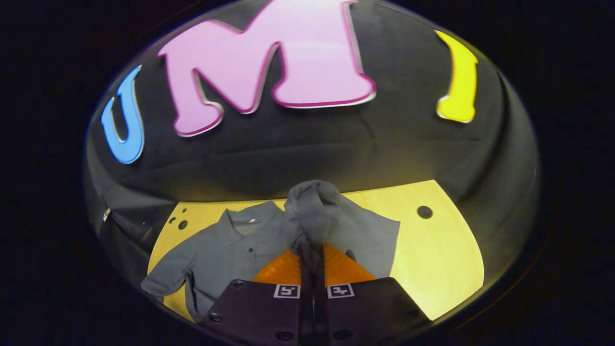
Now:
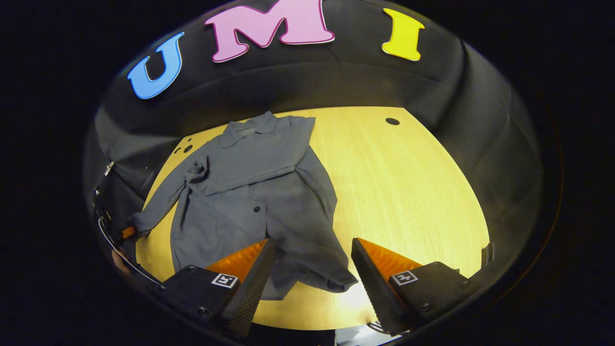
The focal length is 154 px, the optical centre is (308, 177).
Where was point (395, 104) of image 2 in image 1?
[426, 177]
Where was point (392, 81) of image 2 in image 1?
[432, 155]
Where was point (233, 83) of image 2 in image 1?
[218, 168]
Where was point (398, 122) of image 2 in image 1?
[430, 212]
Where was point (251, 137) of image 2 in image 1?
[251, 239]
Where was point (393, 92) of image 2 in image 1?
[428, 167]
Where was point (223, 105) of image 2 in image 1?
[213, 187]
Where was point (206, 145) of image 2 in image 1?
[200, 235]
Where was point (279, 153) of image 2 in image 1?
hidden
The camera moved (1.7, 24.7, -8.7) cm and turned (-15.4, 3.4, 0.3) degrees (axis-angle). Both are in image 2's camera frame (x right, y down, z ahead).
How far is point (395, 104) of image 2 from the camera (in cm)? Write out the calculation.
Same point in image 1: (426, 177)
Lens distortion: too large to triangulate
Estimated depth ≈ 52.8 cm
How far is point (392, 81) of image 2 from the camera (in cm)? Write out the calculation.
Same point in image 1: (432, 155)
Lens distortion: too large to triangulate
Estimated depth ≈ 40.8 cm
